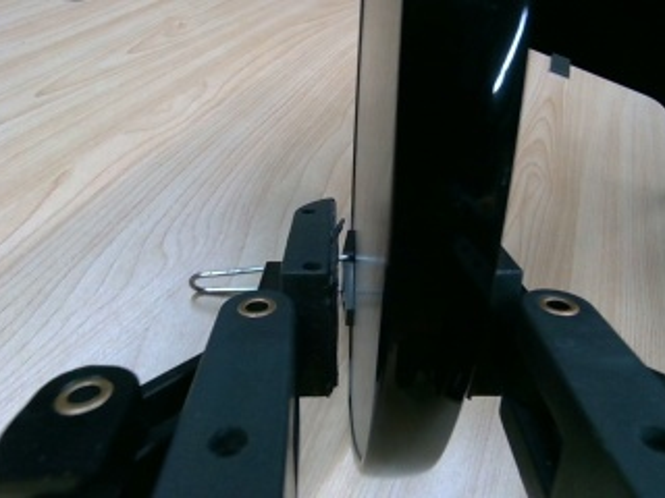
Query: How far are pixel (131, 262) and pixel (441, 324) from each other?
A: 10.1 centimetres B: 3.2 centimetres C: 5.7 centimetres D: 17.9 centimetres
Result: D
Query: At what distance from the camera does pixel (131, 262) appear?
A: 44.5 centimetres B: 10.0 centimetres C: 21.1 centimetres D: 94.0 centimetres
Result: C
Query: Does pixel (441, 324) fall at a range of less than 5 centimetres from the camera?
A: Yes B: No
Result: B
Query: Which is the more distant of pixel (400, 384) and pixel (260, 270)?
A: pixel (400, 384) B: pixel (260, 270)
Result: B
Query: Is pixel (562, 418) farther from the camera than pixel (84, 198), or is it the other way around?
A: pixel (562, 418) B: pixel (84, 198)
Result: B
